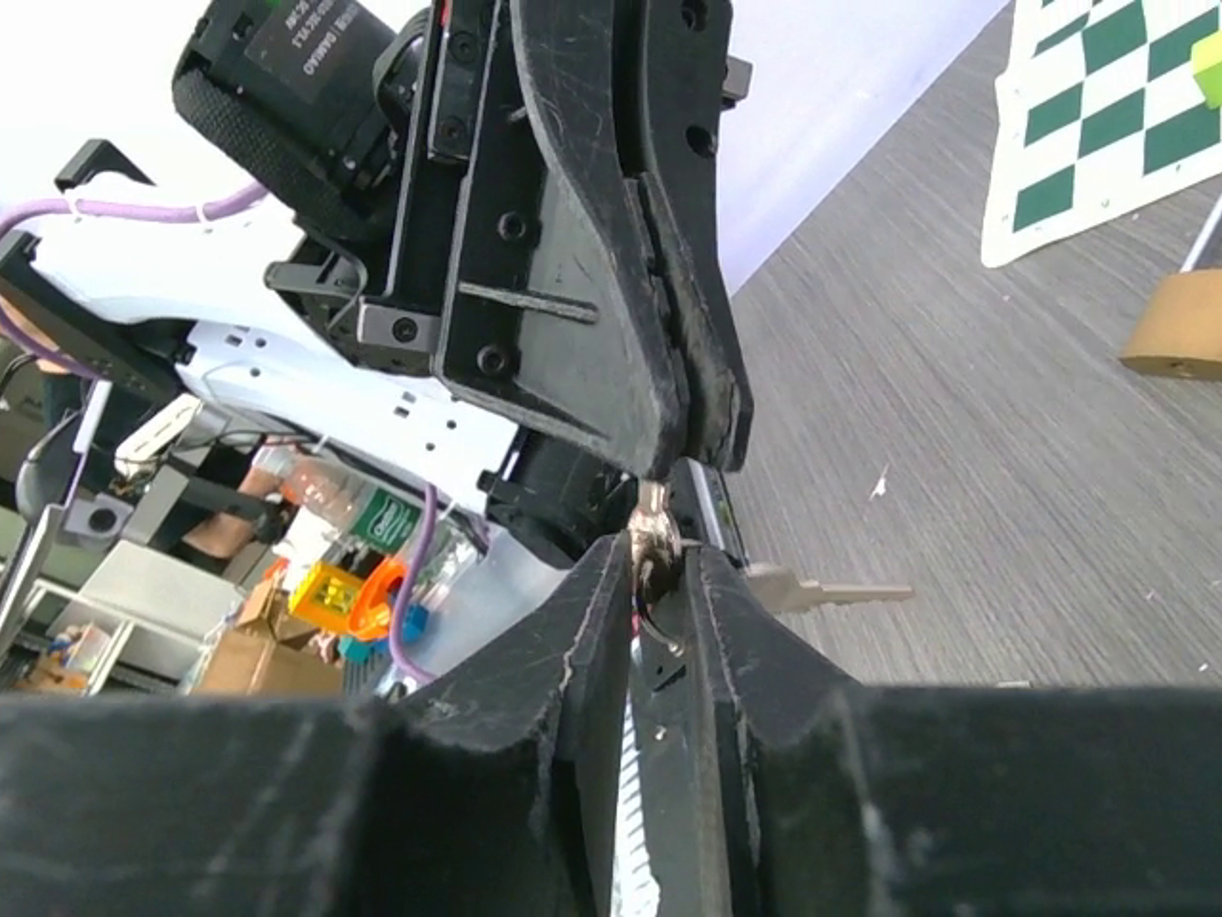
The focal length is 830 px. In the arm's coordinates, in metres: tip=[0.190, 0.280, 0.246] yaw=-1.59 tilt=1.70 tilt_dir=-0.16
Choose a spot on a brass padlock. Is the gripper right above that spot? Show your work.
Brass padlock: at (1221, 310)
Spot straight below the gripper: (1209, 916)
Gap right in the image ≈ 0.115 m
Gap up in the image ≈ 0.194 m
Image right, in the arm's axes = (cos(yaw), sin(yaw)) = (cos(-1.59), sin(-1.59)) = (-0.019, -1.000)
Image up, in the arm's axes = (-sin(yaw), cos(yaw)) = (1.000, -0.019)
Move = gap right · image right + gap up · image up = 0.115 · (-0.019, -1.000) + 0.194 · (1.000, -0.019) = (0.192, -0.119) m
New position = tip + move = (0.190, 0.280) + (0.192, -0.119) = (0.382, 0.161) m
Distance to move = √(0.192² + (-0.119)²) = 0.226 m
Lined up (within 0.02 m)? 0.226 ≥ 0.02, so no
